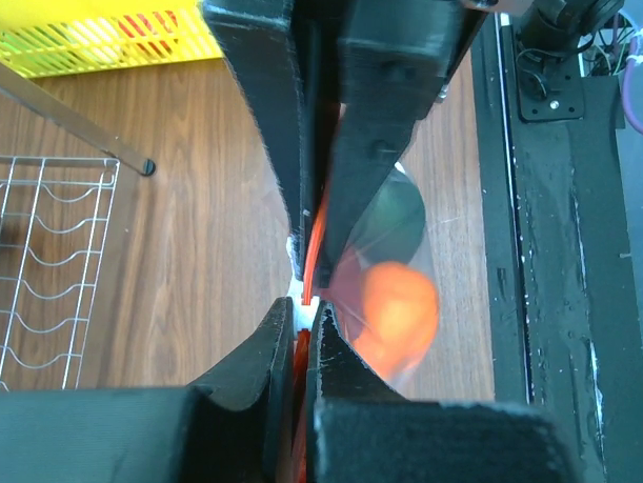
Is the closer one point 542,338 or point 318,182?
point 318,182

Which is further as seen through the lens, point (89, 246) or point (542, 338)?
point (89, 246)

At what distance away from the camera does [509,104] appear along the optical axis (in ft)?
1.582

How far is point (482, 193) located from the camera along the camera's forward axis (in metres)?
0.470

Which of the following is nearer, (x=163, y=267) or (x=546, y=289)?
(x=546, y=289)

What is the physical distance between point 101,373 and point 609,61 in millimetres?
704

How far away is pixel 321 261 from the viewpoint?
168 millimetres

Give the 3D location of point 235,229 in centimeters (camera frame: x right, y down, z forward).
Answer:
(-10.5, -1.4, 49.9)

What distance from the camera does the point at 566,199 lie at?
1.480ft

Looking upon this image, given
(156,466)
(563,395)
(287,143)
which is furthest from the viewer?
(563,395)

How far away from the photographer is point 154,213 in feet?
1.695

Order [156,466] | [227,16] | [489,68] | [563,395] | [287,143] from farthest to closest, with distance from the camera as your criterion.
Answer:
[489,68] → [563,395] → [287,143] → [227,16] → [156,466]

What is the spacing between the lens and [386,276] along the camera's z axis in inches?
10.27

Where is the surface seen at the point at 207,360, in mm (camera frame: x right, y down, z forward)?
(-131, 137, 475)

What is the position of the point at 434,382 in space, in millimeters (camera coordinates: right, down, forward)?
(122, 152, 440)

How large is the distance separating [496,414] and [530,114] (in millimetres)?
520

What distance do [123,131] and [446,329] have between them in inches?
18.80

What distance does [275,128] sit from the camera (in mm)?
125

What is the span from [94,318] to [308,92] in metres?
0.490

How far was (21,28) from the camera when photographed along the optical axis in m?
0.460

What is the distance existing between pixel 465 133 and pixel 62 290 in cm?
53.1

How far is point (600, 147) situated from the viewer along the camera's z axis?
1.491 ft

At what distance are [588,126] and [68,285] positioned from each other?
0.651m
